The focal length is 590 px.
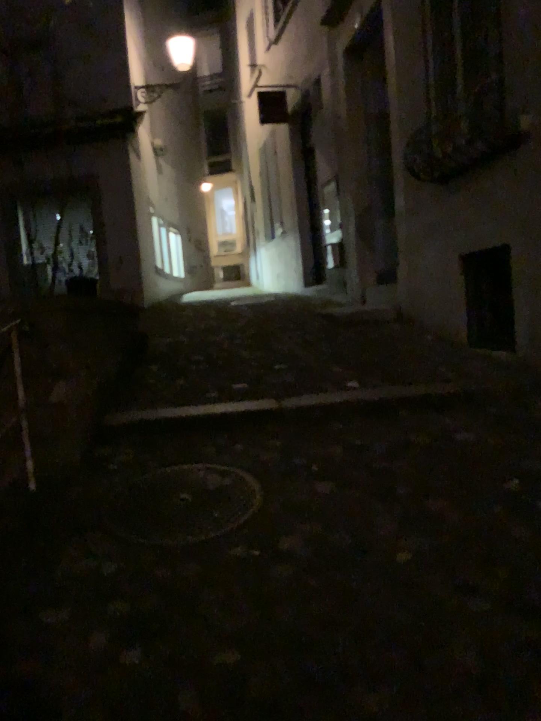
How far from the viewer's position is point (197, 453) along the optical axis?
3.05m

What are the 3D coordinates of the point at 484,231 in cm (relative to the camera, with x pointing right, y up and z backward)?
(156, 88, -426)

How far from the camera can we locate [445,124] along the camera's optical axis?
3922 millimetres

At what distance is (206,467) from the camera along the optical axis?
2.89m

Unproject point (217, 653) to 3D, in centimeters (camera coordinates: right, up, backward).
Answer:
(-15, -87, -170)

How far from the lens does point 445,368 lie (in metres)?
4.10

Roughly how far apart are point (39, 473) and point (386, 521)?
1.61m

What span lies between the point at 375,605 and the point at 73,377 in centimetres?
186

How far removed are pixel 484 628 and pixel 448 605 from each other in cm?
13

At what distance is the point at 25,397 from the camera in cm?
286

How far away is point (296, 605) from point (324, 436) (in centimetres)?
136

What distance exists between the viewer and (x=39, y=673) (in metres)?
1.66

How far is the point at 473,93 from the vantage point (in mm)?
3799

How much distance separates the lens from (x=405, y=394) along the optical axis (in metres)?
3.65

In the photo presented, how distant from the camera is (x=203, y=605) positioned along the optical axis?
1.90 metres

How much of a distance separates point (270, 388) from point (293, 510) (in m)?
1.50

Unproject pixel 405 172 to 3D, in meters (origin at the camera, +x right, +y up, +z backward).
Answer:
(1.11, 1.48, -4.80)
